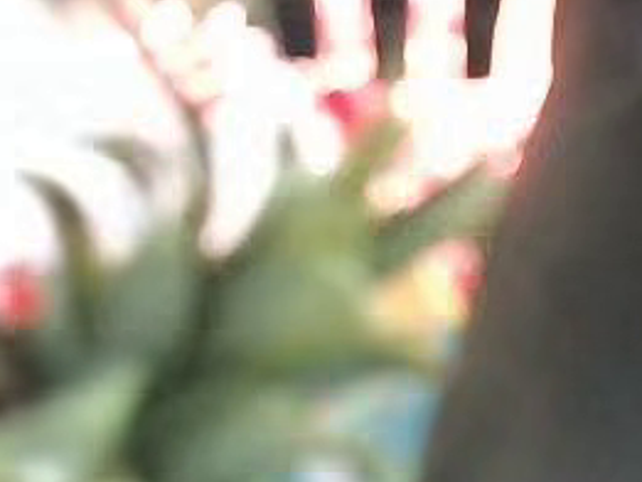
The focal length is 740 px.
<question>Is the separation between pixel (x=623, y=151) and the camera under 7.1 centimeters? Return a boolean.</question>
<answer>true</answer>
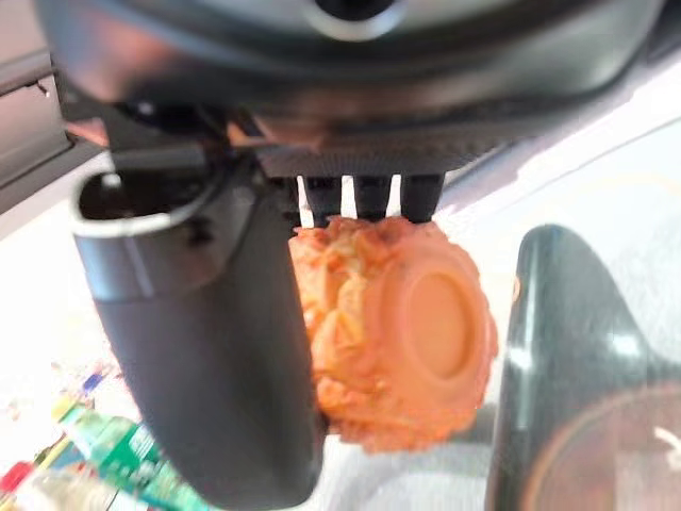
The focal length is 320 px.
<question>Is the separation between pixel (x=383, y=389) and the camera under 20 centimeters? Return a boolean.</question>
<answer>true</answer>
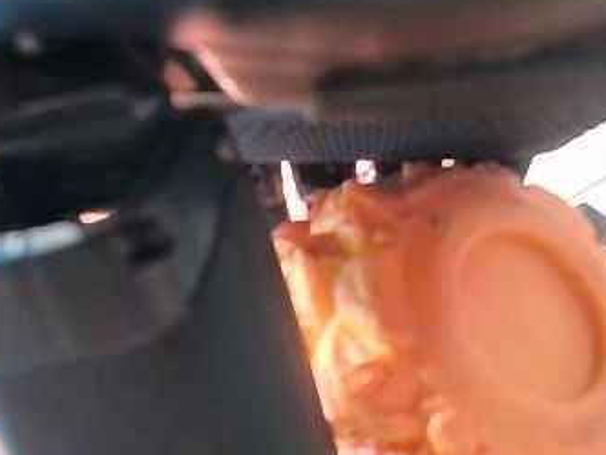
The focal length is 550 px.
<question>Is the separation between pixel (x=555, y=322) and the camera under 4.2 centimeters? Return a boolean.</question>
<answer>false</answer>
